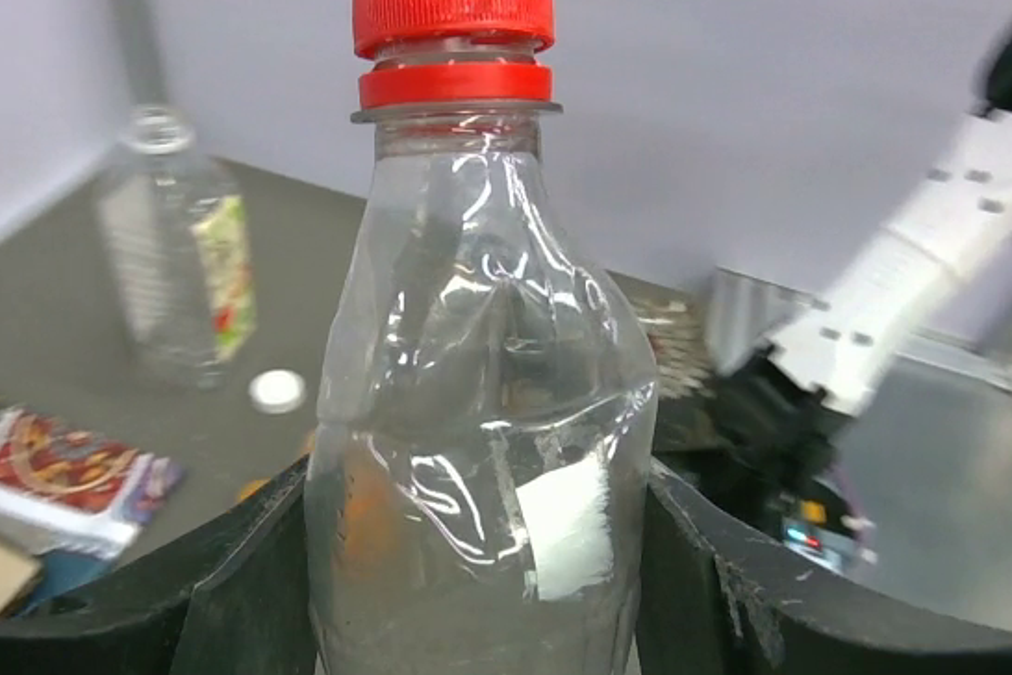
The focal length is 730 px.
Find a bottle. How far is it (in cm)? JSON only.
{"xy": [477, 470], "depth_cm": 10.0}
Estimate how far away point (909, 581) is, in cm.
56.6
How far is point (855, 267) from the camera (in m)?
0.46
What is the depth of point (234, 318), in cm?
60.8
